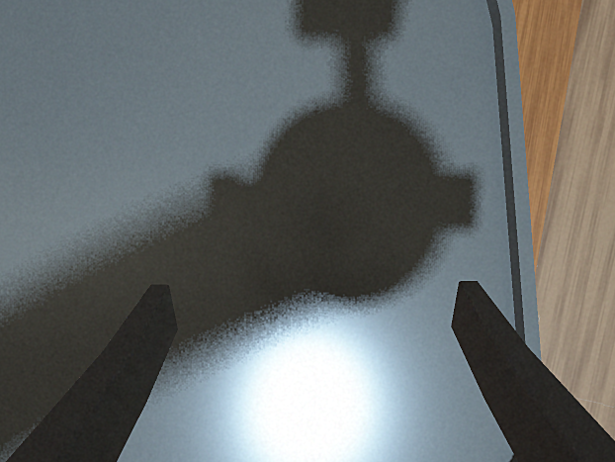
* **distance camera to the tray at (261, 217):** 18 centimeters
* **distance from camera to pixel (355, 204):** 18 centimeters
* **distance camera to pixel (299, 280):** 18 centimeters
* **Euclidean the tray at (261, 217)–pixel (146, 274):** 6 centimeters
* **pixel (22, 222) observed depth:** 19 centimeters
